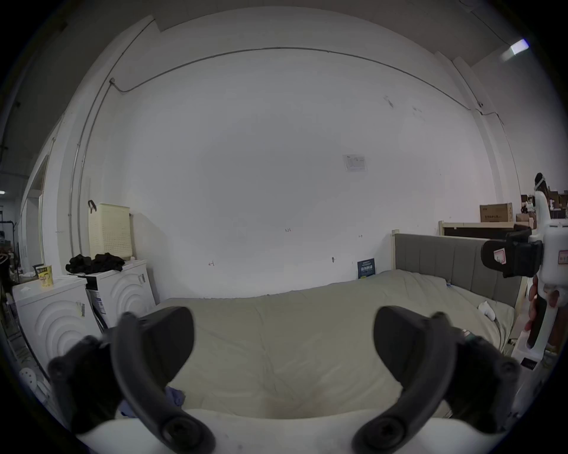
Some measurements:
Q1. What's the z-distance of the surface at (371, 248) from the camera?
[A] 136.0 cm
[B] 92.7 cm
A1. [A] 136.0 cm

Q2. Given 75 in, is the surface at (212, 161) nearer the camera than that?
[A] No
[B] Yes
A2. [B] Yes

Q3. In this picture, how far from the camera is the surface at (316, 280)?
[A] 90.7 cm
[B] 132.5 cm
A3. [B] 132.5 cm

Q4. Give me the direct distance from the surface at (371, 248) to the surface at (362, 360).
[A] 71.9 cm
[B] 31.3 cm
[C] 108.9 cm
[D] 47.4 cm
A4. [C] 108.9 cm

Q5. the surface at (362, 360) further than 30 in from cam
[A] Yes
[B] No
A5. [B] No

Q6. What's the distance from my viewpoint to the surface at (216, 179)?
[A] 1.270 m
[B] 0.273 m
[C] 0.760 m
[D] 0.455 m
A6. [A] 1.270 m

